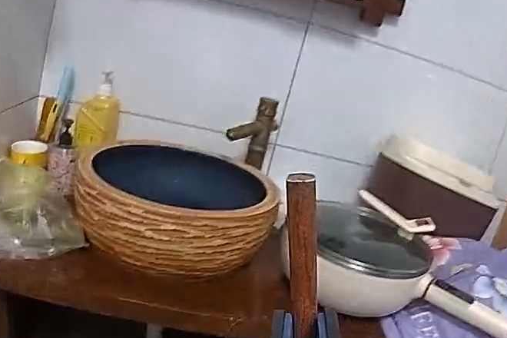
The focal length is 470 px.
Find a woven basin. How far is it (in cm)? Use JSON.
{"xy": [174, 215], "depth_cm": 68.4}
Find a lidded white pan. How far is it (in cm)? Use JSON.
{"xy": [370, 269], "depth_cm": 75.4}
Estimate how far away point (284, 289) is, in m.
0.849
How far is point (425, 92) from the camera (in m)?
1.138
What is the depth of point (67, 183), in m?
0.849
